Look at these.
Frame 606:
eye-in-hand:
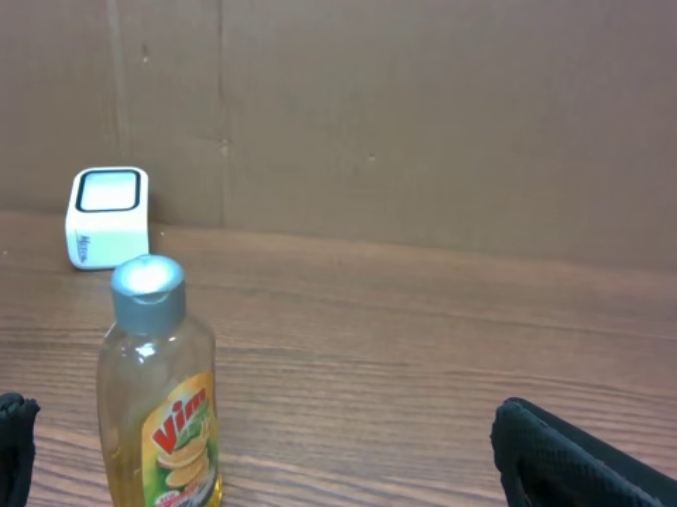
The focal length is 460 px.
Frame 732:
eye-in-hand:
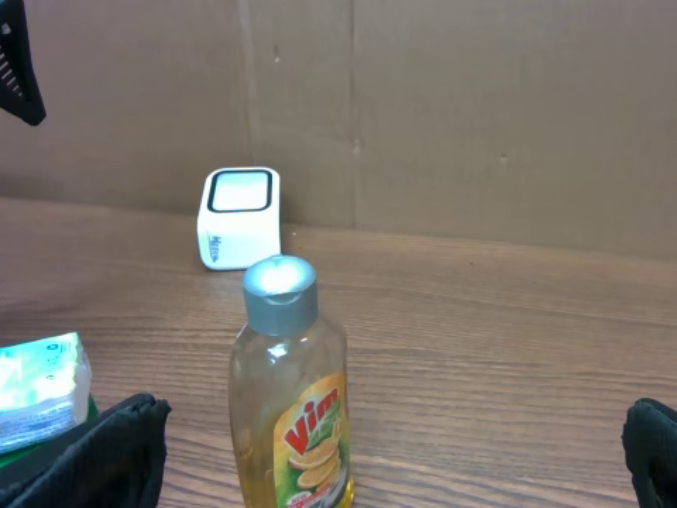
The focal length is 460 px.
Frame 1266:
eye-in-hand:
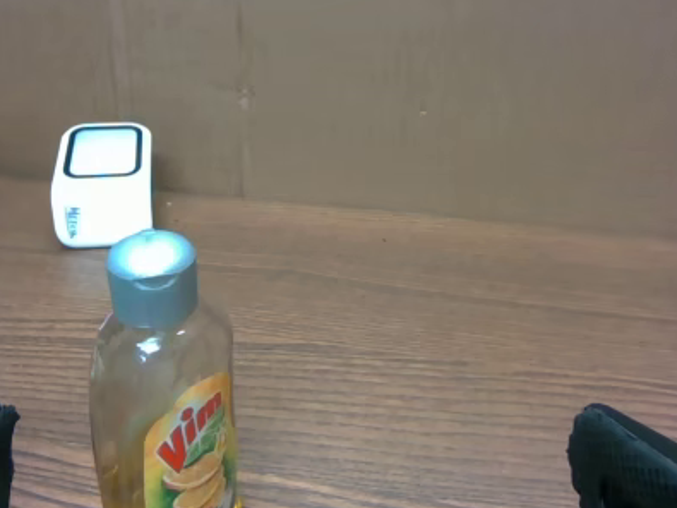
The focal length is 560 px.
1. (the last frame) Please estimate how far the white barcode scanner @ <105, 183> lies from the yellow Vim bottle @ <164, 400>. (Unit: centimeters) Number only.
36
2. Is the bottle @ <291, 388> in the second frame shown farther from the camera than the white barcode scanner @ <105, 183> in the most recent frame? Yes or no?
No
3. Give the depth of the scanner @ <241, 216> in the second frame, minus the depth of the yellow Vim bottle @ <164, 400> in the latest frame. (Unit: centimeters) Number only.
32
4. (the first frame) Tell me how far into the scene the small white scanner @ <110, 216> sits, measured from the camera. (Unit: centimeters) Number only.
52
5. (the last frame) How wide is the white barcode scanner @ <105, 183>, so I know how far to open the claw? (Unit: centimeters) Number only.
9
